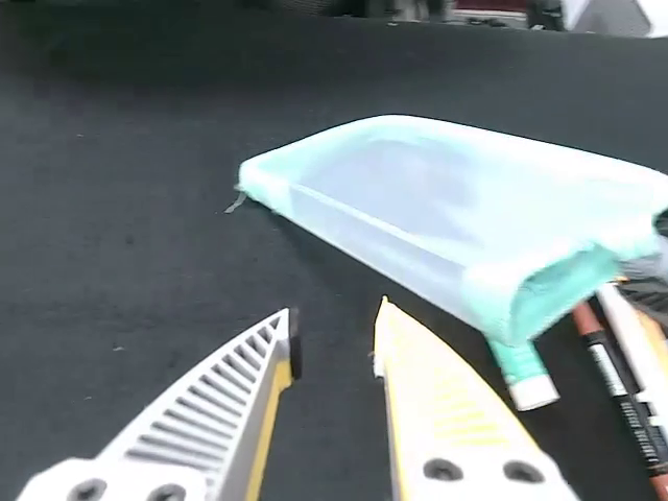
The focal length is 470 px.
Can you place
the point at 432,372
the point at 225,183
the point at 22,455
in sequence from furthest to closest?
1. the point at 225,183
2. the point at 22,455
3. the point at 432,372

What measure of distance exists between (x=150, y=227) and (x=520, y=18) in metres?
1.411

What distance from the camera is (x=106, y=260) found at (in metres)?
0.288

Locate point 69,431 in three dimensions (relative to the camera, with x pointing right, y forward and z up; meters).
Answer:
(-0.126, 0.238, -0.093)

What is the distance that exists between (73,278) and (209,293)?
3.16 inches

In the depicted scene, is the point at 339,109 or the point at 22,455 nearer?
the point at 22,455

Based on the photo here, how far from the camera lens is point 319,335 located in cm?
27.1

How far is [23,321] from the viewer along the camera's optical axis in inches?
10.48

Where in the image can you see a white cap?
(524,377)

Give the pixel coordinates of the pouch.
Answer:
(449, 214)

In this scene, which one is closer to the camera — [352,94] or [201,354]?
[201,354]

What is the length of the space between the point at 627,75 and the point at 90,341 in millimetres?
461

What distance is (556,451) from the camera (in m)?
0.249

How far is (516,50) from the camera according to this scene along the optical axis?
416mm

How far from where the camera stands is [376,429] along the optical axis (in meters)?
0.247

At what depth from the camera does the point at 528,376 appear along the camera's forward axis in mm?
249

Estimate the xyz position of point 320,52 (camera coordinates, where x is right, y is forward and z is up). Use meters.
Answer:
(-0.002, 0.400, 0.161)

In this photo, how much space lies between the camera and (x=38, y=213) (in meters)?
0.302

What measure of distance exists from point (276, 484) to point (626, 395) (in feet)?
0.634
